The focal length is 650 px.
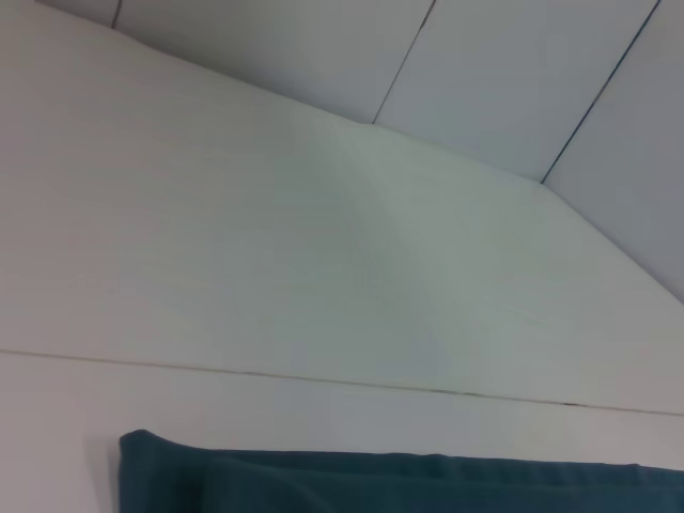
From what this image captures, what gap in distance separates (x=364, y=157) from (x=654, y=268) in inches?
19.86

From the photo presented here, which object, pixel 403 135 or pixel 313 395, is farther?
pixel 403 135

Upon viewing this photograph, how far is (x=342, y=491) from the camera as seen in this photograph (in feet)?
1.108

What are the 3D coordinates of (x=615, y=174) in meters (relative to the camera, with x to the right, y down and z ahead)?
(0.473, -0.146, 1.110)

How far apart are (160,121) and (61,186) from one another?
207mm

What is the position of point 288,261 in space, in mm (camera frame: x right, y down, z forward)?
(-38, 0, 529)

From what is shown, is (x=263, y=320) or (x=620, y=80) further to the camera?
(x=620, y=80)

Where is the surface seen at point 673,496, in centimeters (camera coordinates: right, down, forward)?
(25.0, 17.5, 48.5)

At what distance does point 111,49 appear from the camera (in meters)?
0.771

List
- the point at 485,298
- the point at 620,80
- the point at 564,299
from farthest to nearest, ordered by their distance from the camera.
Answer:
the point at 620,80
the point at 564,299
the point at 485,298

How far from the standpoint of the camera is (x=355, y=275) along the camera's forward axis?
56.4 cm

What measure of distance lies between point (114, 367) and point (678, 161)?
0.960 m

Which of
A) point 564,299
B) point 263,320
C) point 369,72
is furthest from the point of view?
point 369,72

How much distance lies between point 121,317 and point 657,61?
40.12 inches

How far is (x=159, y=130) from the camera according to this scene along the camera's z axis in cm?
63.7

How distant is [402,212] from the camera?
75.5 cm

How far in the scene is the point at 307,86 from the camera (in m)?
0.952

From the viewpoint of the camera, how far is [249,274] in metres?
0.485

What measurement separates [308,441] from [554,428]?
0.227 m

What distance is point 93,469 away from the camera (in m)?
0.286

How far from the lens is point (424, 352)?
504mm

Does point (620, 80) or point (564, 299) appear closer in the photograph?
point (564, 299)

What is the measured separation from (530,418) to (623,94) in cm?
82.2
